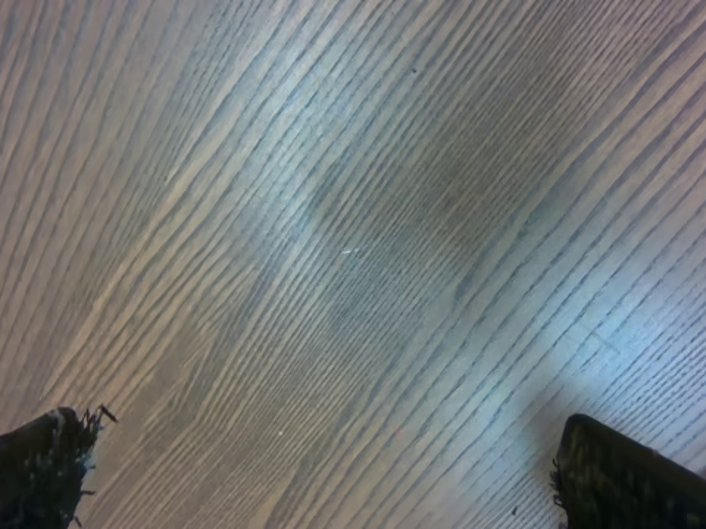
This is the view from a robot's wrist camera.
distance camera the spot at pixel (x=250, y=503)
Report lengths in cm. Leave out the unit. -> 31.7
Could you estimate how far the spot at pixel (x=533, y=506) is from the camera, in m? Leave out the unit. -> 0.299
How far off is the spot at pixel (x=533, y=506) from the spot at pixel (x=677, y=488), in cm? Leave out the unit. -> 26.9
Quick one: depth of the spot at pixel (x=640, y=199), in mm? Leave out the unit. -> 248
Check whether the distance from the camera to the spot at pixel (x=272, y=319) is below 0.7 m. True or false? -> true
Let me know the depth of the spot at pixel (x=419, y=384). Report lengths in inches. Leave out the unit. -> 11.2
